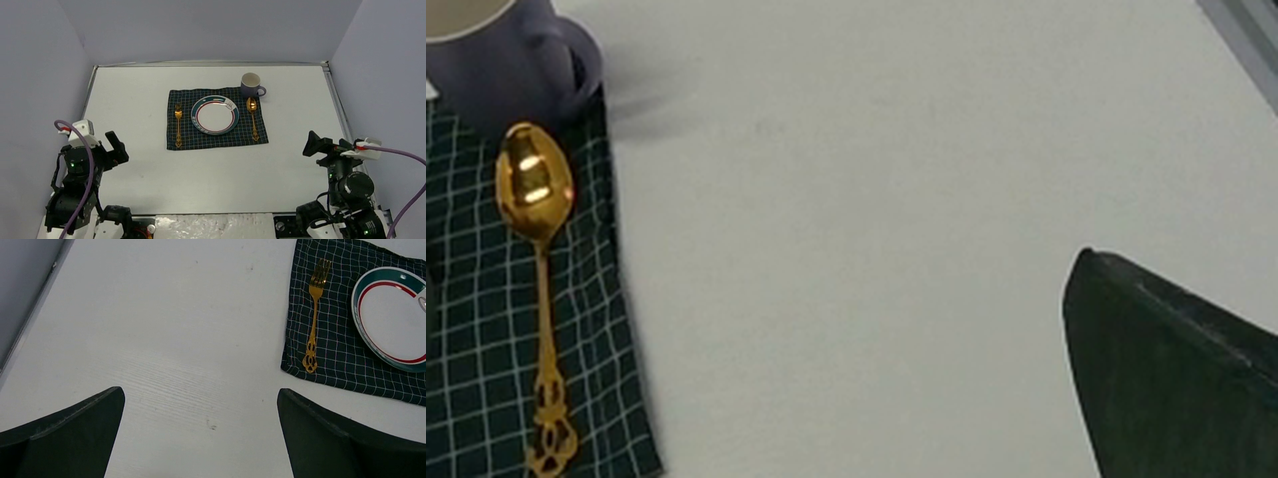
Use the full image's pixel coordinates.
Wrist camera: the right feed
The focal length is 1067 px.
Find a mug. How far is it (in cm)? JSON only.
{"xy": [481, 39], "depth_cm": 52.6}
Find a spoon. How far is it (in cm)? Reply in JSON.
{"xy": [539, 288], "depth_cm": 53.7}
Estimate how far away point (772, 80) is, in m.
0.604
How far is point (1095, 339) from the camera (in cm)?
13.4
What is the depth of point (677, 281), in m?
0.524
